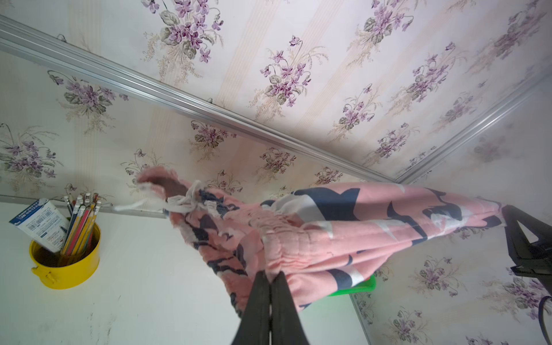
In camera coordinates, the spot at (268, 91) has a depth of 44.1 cm.
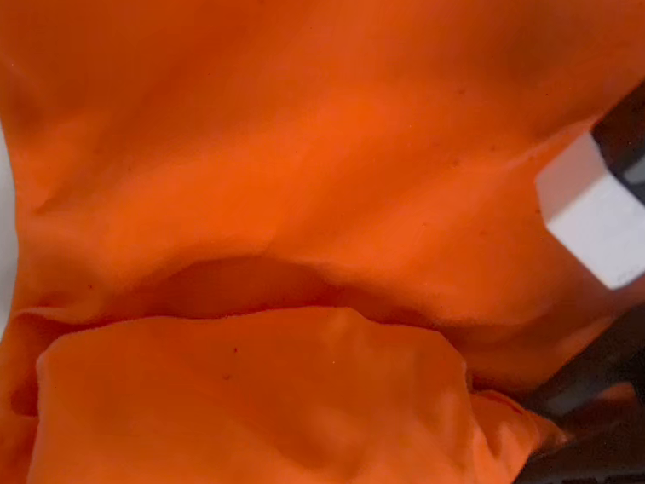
In camera coordinates, the spot at (131, 84) has a depth of 17.2 cm.
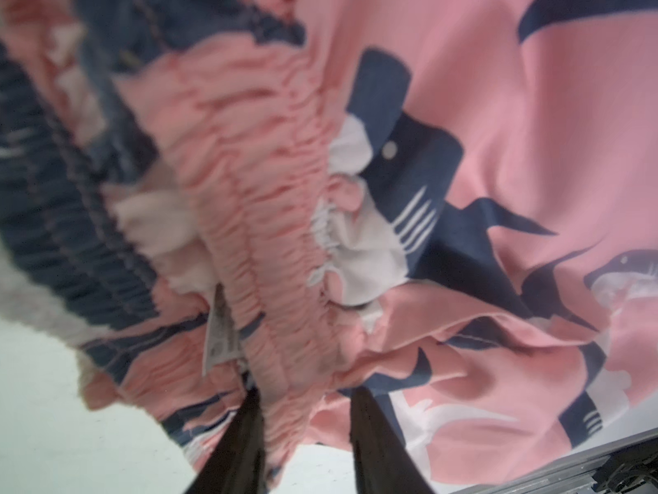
In camera coordinates, the spot at (302, 309) has a depth of 7.7 cm.
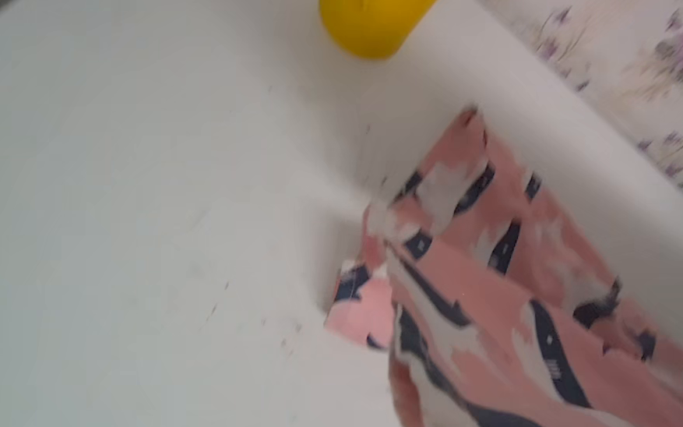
In camera coordinates, the spot at (290, 73) has a depth of 46.5 cm.
